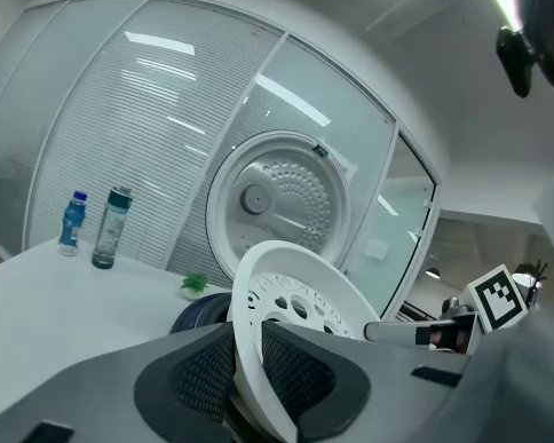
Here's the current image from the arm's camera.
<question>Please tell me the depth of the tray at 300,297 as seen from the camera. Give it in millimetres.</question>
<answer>approximately 179 millimetres</answer>
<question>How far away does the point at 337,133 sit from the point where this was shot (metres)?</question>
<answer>approximately 1.11 metres</answer>
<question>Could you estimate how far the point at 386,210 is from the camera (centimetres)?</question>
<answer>approximately 153 centimetres</answer>
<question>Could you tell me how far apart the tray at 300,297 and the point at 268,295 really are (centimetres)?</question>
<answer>approximately 5 centimetres</answer>
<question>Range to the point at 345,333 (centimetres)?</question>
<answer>approximately 18 centimetres</answer>
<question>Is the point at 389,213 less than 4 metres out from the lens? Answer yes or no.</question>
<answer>yes</answer>
